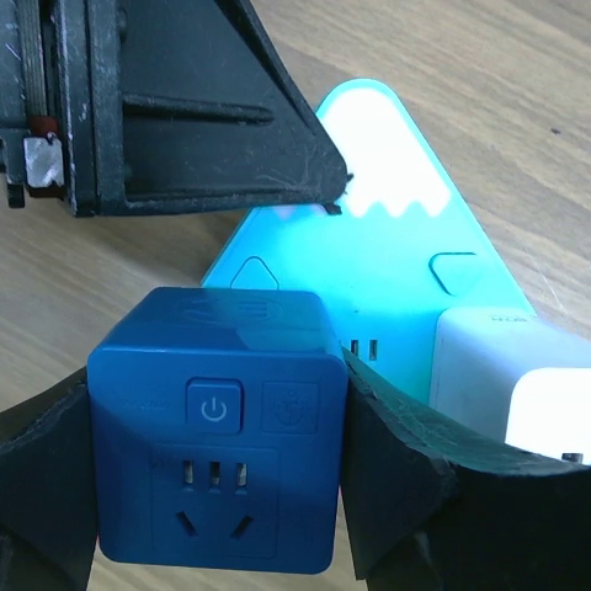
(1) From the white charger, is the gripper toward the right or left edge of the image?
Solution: left
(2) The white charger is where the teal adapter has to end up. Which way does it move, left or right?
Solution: right
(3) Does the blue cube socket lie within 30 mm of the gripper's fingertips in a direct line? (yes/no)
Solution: no
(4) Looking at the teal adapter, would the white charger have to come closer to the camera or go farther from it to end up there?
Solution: farther
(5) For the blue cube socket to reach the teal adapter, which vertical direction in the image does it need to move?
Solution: up
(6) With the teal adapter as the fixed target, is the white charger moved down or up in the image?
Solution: up
